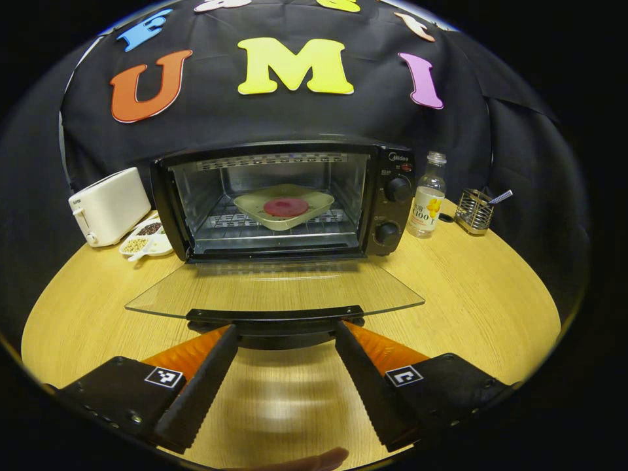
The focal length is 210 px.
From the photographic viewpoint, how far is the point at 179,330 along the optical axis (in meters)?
0.19

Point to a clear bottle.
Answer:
(428, 195)

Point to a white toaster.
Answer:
(108, 204)

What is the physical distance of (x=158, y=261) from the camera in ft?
0.99

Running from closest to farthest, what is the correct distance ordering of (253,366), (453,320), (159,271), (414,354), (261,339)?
(414,354)
(261,339)
(253,366)
(453,320)
(159,271)

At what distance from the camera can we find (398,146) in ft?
0.74

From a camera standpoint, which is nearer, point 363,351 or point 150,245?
point 363,351

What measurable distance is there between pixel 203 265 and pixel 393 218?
0.30 metres

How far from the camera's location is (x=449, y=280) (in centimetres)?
28.7

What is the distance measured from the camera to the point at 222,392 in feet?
0.44

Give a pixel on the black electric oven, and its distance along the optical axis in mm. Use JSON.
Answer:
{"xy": [291, 199], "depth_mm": 373}

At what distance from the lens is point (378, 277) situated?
29.8 cm

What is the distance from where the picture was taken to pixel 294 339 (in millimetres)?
138

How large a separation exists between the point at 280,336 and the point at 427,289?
0.789 feet

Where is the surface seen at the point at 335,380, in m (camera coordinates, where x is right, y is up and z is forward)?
(0.028, -0.164, 0.162)

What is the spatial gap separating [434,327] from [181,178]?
39.9cm

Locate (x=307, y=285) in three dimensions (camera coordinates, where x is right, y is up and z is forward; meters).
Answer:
(-0.008, -0.078, 0.282)

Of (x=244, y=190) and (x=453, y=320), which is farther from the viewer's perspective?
(x=244, y=190)

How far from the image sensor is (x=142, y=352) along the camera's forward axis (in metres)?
0.15

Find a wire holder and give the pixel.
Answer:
[475,211]

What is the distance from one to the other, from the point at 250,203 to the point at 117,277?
305mm

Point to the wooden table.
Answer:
[473, 294]
